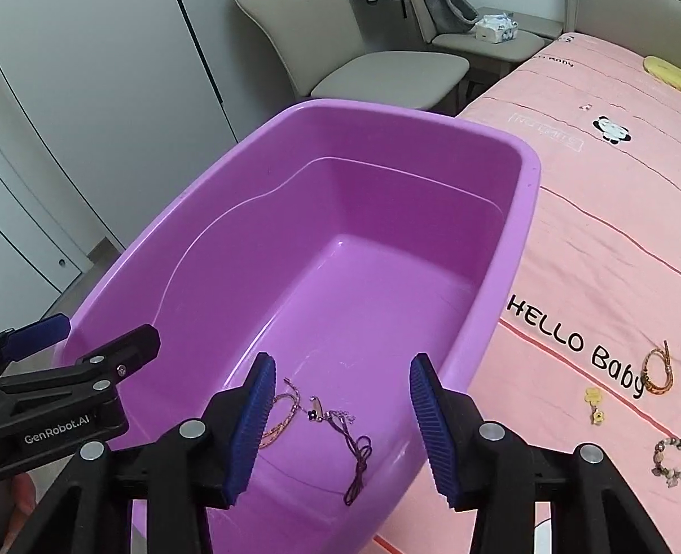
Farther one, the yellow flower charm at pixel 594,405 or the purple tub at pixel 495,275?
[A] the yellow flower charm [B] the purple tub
[A] the yellow flower charm
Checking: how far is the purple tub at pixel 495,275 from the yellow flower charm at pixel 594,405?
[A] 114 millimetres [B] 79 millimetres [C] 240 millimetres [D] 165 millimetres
[C] 240 millimetres
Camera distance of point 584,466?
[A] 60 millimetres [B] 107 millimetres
[A] 60 millimetres
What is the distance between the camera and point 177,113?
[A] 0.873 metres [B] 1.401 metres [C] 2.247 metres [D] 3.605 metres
[A] 0.873 metres
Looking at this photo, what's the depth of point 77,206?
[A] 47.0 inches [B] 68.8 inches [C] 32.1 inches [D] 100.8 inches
[A] 47.0 inches
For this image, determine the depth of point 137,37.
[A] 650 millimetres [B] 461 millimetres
[A] 650 millimetres
